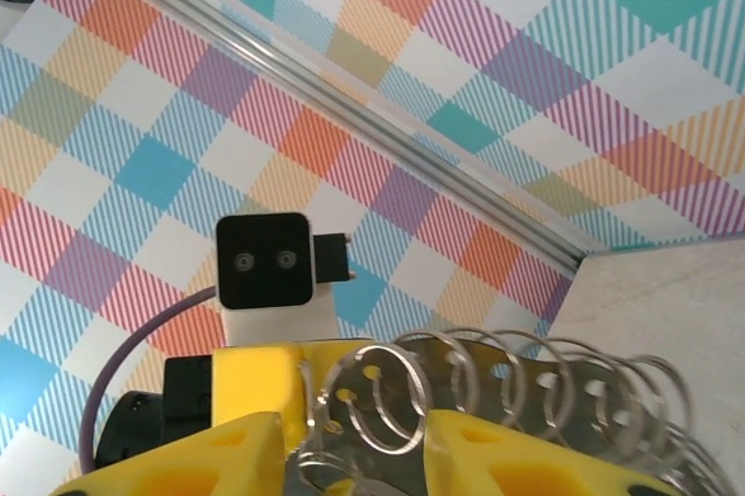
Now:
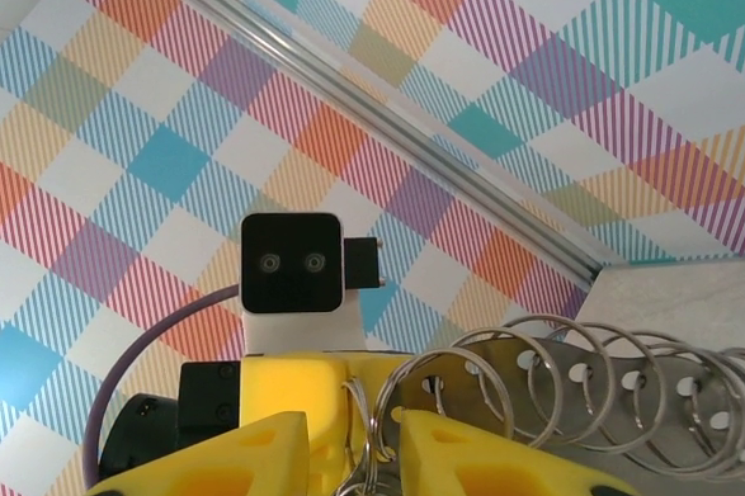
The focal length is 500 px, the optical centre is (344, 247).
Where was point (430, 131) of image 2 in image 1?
[411, 129]
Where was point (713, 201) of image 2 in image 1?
[684, 185]
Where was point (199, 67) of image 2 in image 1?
[181, 77]
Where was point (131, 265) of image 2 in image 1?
[122, 274]
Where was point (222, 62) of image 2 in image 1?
[204, 71]
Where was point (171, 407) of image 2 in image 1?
[158, 401]
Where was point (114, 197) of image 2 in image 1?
[103, 208]
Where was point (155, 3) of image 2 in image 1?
[135, 15]
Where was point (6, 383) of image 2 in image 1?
[4, 396]
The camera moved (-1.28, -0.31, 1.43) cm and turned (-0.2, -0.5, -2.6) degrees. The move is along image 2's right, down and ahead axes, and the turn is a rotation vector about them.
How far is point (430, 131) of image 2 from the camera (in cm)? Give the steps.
Match in image 1: (411, 129)
Lens distortion: small
Without the rotation = (411, 129) rotated by (0.2, 0.5, 2.6) degrees = (421, 130)
Shift in x = 421 - 430 = -9 px, too small to triangulate
Depth: about 76.4 cm
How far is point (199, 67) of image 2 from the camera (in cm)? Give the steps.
Match in image 1: (181, 77)
Lens distortion: small
Without the rotation = (181, 77) rotated by (0.2, 0.5, 2.6) degrees = (194, 68)
Shift in x = 194 - 199 = -5 px, too small to triangulate
Depth: about 75.6 cm
